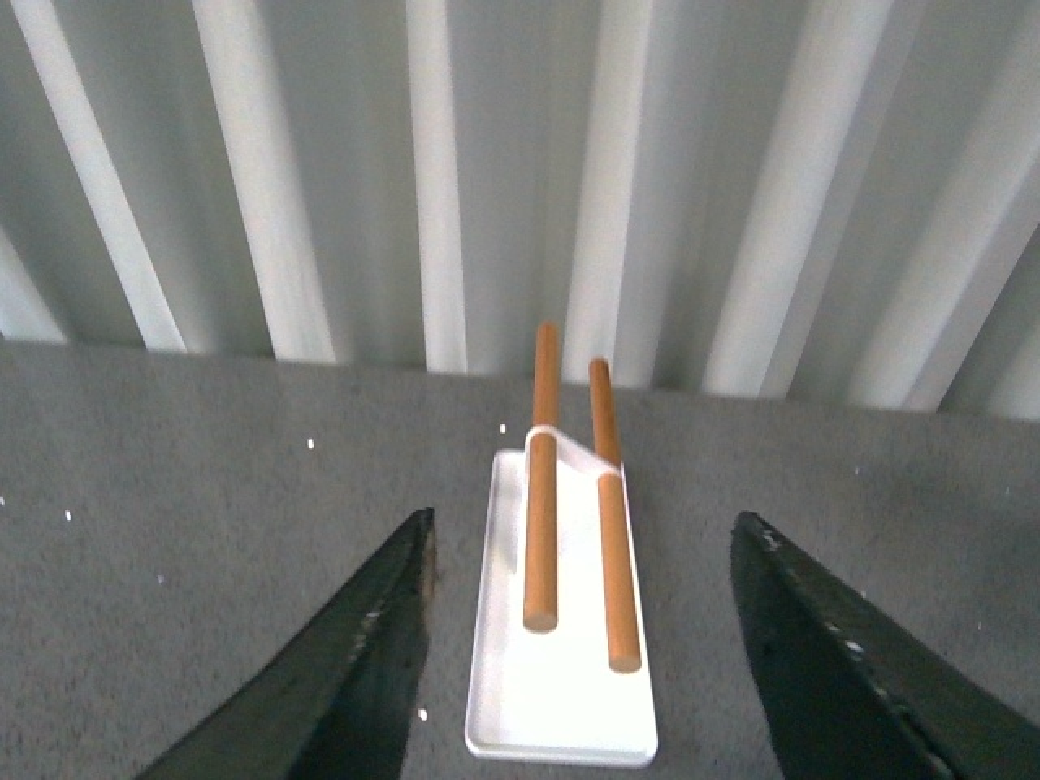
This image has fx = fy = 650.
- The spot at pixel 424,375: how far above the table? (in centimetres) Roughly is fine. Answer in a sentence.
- The spot at pixel 424,375 is 0 centimeters above the table.
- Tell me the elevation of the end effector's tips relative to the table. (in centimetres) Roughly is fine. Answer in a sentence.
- The fingertips are 29 centimeters off the table.
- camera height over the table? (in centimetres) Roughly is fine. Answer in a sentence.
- The camera is 37 centimeters above the table.
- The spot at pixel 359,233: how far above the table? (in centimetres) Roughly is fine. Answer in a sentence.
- Relative to the table, the height of the spot at pixel 359,233 is 14 centimeters.
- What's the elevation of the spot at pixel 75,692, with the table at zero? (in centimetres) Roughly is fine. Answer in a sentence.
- Relative to the table, the height of the spot at pixel 75,692 is 0 centimeters.
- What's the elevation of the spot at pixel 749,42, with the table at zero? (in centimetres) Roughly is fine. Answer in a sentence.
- The spot at pixel 749,42 is 32 centimeters above the table.
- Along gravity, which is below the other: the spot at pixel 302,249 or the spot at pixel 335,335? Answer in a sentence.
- The one that's lower is the spot at pixel 335,335.
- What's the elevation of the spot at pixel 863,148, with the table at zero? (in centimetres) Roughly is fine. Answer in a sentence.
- Relative to the table, the height of the spot at pixel 863,148 is 25 centimeters.
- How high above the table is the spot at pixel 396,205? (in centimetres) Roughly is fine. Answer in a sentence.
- The spot at pixel 396,205 is 17 centimeters above the table.
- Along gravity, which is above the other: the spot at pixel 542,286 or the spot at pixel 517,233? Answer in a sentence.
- The one that's higher is the spot at pixel 517,233.
